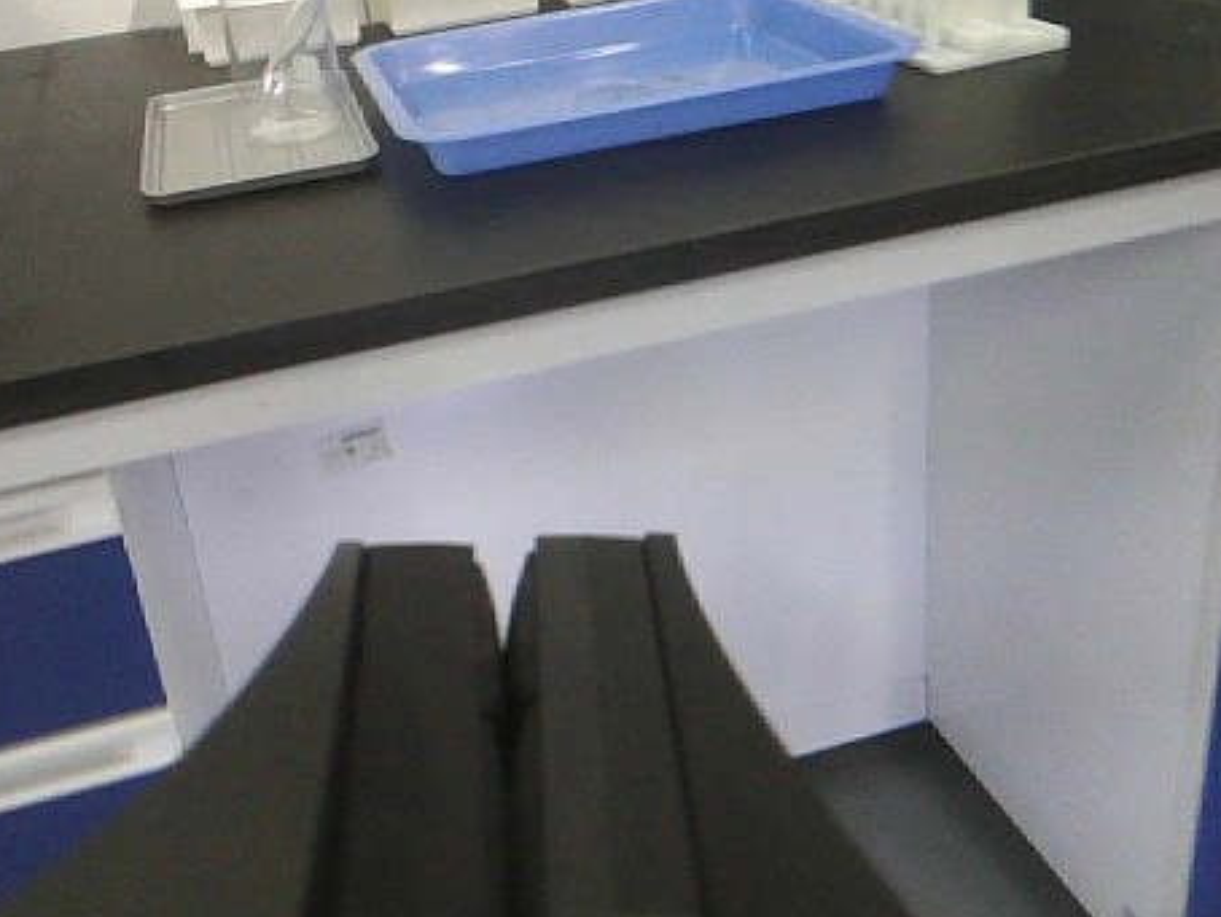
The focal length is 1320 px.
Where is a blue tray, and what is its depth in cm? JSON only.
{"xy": [493, 95], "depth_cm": 92.6}
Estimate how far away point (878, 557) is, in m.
1.258
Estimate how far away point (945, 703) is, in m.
1.306
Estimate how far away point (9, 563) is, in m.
0.648
